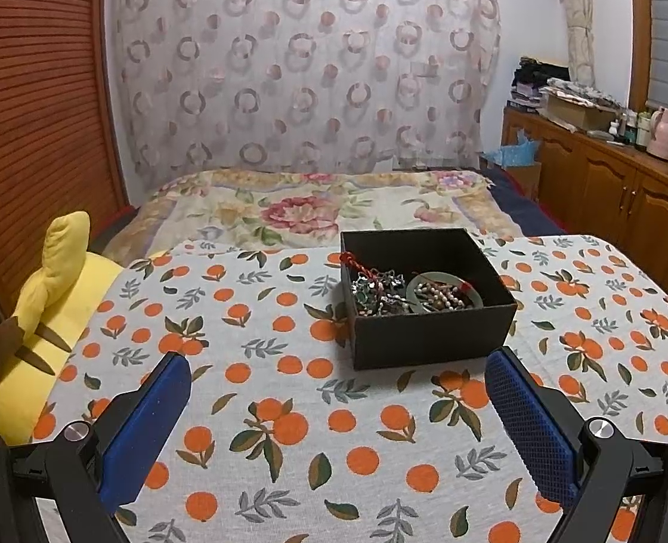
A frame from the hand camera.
Prompt: How far is the point at (566, 433) from me, looking through this camera in metres?
Response: 0.065 metres

Prompt: Estimate the camera's range to the point at (348, 198). Use metres.
Response: 1.294 metres

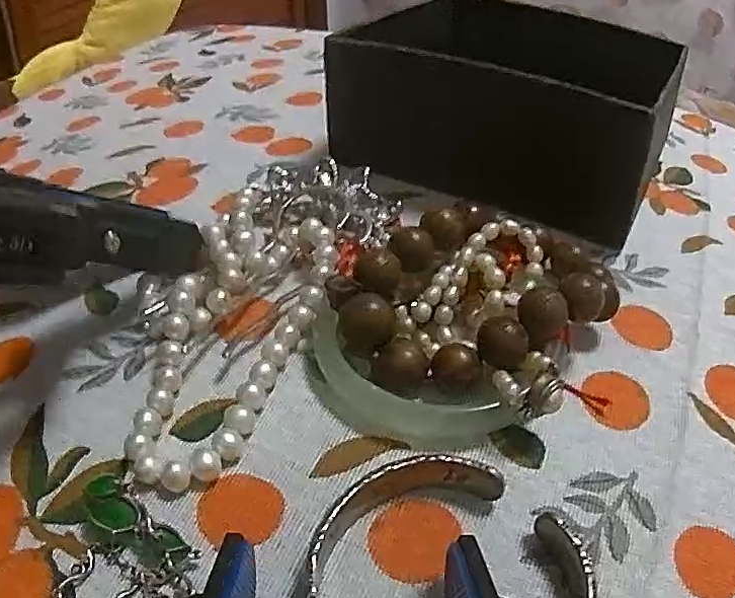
Prompt: How far is the point at (595, 110) from me, looking through this camera in metres?
Response: 0.191 metres

Prompt: Estimate the camera's range to the point at (159, 492). Use metres.
Response: 0.141 metres

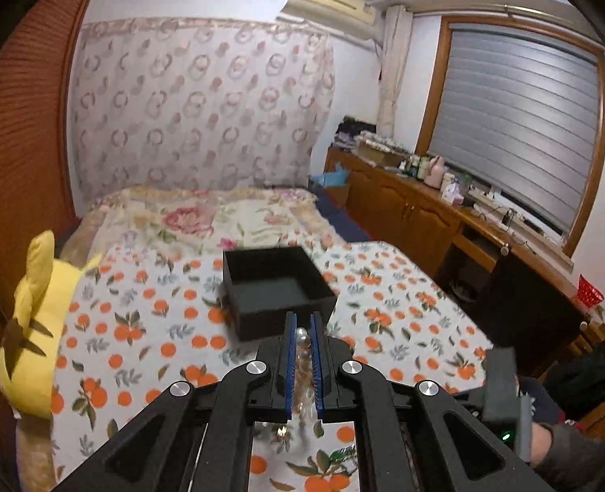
Prompt: How far is the point at (469, 137) from me, looking through this camera in metres?
Response: 1.462 metres

Prompt: Estimate the camera's range to the point at (411, 407). Use metres.
Response: 0.060 metres

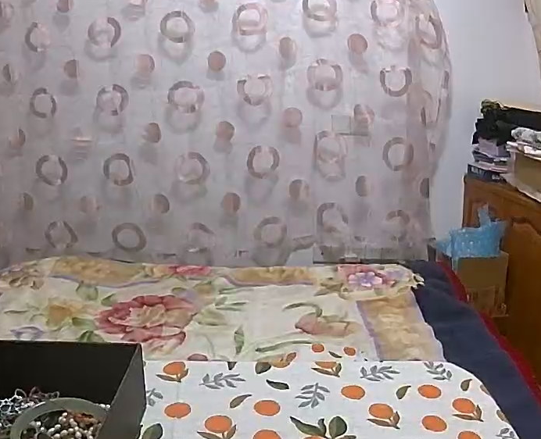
Prompt: How far is the point at (174, 351) from me, looking through this camera in metres?
Response: 0.988 metres

Prompt: Estimate the camera's range to the point at (478, 403). Use metres.
Response: 0.361 metres

